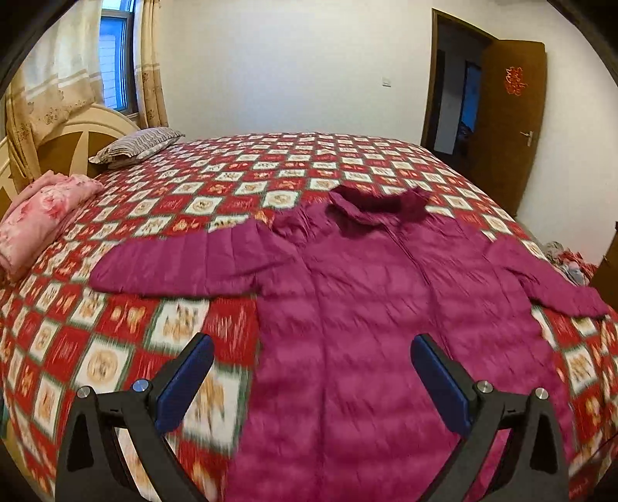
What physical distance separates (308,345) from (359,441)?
0.385 feet

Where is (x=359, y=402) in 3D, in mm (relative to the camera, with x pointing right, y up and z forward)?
(47, -137, 207)

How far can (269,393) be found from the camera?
0.207 m

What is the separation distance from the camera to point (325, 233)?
40.3 centimetres

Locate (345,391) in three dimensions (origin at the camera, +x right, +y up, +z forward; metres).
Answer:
(0.032, -0.127, 0.216)

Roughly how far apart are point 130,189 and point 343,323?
0.841 metres

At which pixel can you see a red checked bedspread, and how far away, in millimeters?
[115,347], 223 millimeters

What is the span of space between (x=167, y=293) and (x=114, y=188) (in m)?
0.768

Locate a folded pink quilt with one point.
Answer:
[39,220]

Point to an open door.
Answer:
[506,115]

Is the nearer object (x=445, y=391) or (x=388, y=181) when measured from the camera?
(x=445, y=391)

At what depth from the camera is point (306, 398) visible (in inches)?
8.13

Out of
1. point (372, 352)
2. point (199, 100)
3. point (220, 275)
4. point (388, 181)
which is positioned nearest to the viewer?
point (372, 352)

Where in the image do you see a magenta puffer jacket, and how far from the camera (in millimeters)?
(367, 309), 289 millimeters

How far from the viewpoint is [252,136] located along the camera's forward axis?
3.810ft

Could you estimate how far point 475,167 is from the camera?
210.2cm

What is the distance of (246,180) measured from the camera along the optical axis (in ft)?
2.050

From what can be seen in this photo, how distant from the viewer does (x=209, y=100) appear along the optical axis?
1598 millimetres

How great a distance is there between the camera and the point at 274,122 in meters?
1.812

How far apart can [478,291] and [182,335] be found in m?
0.426

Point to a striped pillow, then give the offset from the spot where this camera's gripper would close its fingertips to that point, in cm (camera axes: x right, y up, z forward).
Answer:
(135, 145), offset (-94.4, 67.6, 76.1)

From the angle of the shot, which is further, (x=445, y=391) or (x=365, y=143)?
(x=365, y=143)
